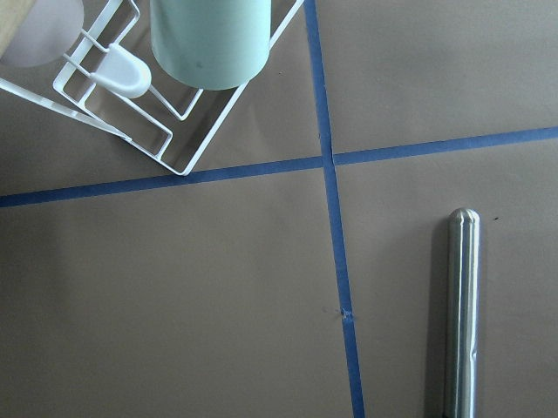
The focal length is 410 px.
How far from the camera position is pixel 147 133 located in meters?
0.343

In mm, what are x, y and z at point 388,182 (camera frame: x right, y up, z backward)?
(93, 25, -345)

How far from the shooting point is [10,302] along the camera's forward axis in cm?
35.0

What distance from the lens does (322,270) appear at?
347 mm

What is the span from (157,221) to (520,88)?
0.328 m

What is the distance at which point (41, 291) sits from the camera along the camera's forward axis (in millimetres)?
349

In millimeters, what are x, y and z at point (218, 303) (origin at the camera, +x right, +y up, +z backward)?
(-52, -79, -349)

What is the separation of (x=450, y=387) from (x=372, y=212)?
0.527 feet

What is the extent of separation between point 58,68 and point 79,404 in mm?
291

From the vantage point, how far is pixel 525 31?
0.340 meters

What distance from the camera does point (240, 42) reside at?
0.227 metres

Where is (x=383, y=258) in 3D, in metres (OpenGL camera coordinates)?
(0.089, -0.040, -0.347)

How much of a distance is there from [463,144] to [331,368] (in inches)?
8.76

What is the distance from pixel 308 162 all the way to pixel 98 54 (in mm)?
198

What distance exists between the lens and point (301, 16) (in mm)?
340

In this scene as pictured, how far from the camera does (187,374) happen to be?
35.1 cm

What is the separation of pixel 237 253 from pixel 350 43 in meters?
0.202

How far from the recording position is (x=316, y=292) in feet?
1.141
